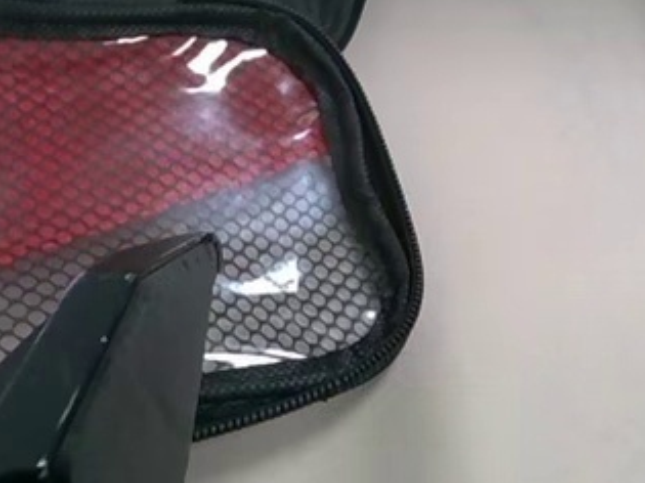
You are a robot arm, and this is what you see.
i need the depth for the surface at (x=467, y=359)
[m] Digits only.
0.176
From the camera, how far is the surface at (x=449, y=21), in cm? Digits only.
25.1
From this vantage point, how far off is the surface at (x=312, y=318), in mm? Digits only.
176
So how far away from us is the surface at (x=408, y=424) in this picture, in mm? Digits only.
169
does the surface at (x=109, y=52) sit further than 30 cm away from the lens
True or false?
False
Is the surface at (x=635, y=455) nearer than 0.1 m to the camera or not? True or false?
False
